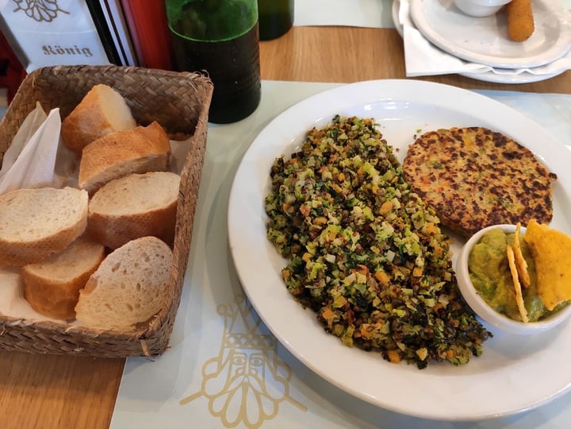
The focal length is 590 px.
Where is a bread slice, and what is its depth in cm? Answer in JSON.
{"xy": [127, 286], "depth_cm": 38.7}
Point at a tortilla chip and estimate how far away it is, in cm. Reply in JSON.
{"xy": [516, 284], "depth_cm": 36.5}
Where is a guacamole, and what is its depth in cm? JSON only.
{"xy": [500, 276], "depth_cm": 38.5}
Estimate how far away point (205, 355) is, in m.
0.40
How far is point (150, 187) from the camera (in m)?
0.43
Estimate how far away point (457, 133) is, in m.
0.51
